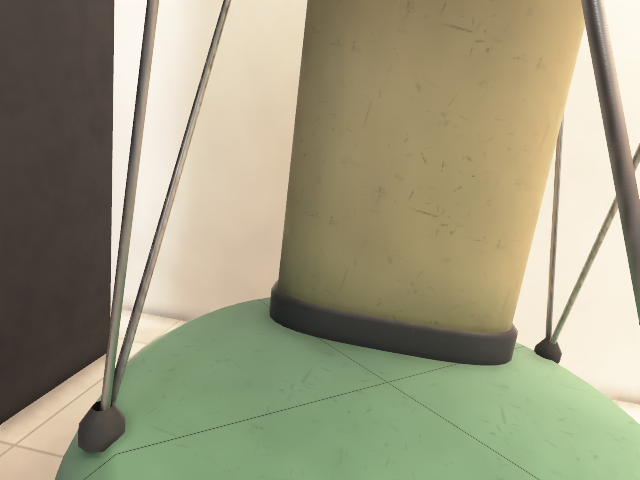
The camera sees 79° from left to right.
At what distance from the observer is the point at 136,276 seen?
0.92 meters

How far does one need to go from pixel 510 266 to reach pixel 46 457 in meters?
0.61

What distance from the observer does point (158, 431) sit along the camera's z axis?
0.26 meters

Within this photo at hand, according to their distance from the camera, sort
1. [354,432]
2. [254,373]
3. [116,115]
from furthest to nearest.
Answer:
[116,115], [254,373], [354,432]

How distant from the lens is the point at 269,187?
32.70 inches

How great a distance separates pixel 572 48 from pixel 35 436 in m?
0.78

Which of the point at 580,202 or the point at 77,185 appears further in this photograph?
the point at 580,202

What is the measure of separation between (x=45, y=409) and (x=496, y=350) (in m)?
0.63

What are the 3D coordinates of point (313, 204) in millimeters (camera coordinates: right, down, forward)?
(-7, -38, 409)

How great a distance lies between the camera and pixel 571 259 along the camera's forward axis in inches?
30.09

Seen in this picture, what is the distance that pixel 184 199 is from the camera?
2.837 feet

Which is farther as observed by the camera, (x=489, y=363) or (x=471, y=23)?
(x=489, y=363)

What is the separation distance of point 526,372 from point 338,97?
13.53 inches

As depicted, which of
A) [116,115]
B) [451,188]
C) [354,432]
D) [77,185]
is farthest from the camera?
[116,115]

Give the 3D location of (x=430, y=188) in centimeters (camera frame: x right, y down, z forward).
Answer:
(10.9, -5.1, 37.9)

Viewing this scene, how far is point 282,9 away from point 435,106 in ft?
1.80

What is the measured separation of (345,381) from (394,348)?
3.37 inches

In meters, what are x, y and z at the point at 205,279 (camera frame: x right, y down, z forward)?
(-0.265, 0.092, 0.892)

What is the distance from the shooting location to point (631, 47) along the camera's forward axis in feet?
2.25

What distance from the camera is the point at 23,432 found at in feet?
1.73

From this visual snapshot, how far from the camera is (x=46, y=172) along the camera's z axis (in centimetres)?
54.9

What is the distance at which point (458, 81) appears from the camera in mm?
357

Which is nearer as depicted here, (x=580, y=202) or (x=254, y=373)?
(x=254, y=373)
